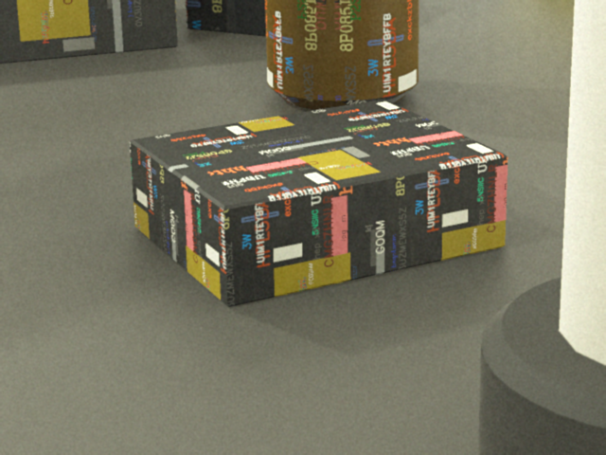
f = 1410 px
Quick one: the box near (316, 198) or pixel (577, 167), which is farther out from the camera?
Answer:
The box near (316, 198), by depth.
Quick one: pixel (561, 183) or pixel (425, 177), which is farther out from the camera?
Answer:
Pixel (561, 183), by depth.
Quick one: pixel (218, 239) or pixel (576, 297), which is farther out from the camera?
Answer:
Pixel (218, 239), by depth.
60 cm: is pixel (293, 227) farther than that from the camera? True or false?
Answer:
False.
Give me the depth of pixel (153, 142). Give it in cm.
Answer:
Around 43.2 cm.
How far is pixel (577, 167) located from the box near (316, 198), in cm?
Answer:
Estimated: 13.0 cm.
